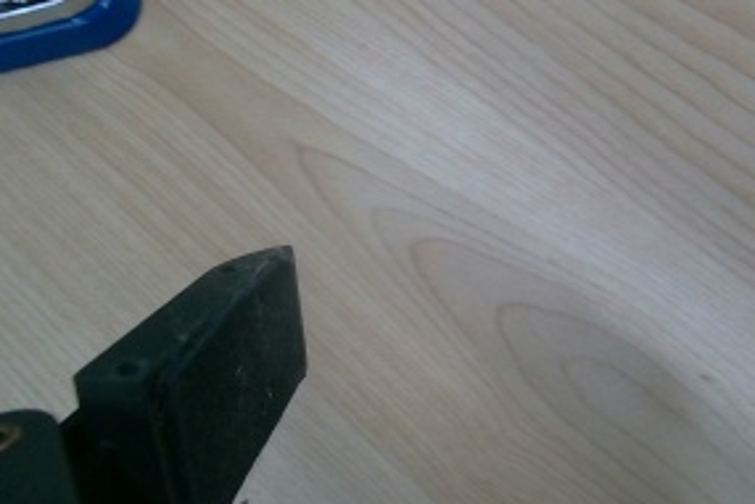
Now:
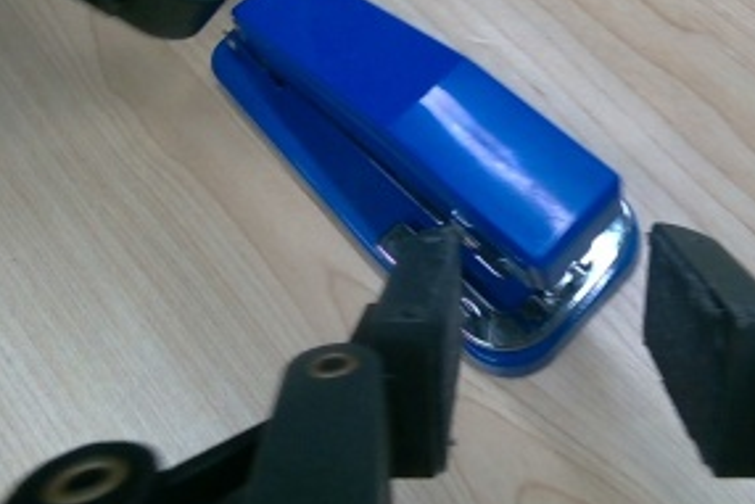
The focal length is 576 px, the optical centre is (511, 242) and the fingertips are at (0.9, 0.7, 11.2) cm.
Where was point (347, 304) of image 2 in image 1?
[320, 177]
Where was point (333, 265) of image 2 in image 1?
[301, 141]
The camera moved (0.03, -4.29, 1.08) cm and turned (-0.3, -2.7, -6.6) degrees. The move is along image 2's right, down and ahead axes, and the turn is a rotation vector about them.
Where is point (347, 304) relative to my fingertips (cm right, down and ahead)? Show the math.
Match in image 1: (320, 177)
Lens distortion: small
Without the rotation = (320, 177) rotated by (0.3, 2.7, 6.6) degrees = (358, 155)
Shift in y = 155 - 304 = -149 px
Pixels from centre = 155 - 242 = -87 px
Depth = (focal length * move down - pixels from centre * move ahead) / shift = (576 * (-4.29) - (-87) * 1.08) / (-149) = (-2471.04 - (-93.96)) / (-149) = -2377.08 / (-149) = 16.0 cm
Right of the camera = (x - centre x) * depth / focal length = (347 - 511) * 16.0 / 576 = -4.6 cm
Down from the camera = (y - centre y) * depth / focal length = (304 - 242) * 16.0 / 576 = 1.7 cm
Offset = (right, down, depth) - fingertips = (-4.6, 1.7, 16.0) - (0.9, 0.7, 11.2) = (-5.5, 1.0, 4.8) cm
Is that point where the fingertips would close? no
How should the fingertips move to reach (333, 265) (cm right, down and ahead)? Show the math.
Match in image 1: (301, 141)
Lens distortion: small
Without the rotation = (301, 141) rotated by (0.3, 2.7, 6.6) degrees = (344, 118)
Shift in y = 118 - 265 = -147 px
Pixels from centre = 118 - 242 = -124 px
Depth = (focal length * move down - pixels from centre * move ahead) / shift = (576 * (-4.29) - (-124) * 1.08) / (-147) = (-2471.04 - (-133.92)) / (-147) = -2337.12 / (-147) = 15.9 cm
Right of the camera = (x - centre x) * depth / focal length = (333 - 511) * 15.9 / 576 = -4.9 cm
Down from the camera = (y - centre y) * depth / focal length = (265 - 242) * 15.9 / 576 = 0.6 cm
Offset = (right, down, depth) - fingertips = (-4.9, 0.6, 15.9) - (0.9, 0.7, 11.2) = (-5.8, -0.1, 4.7) cm
Is that point where the fingertips would close? no
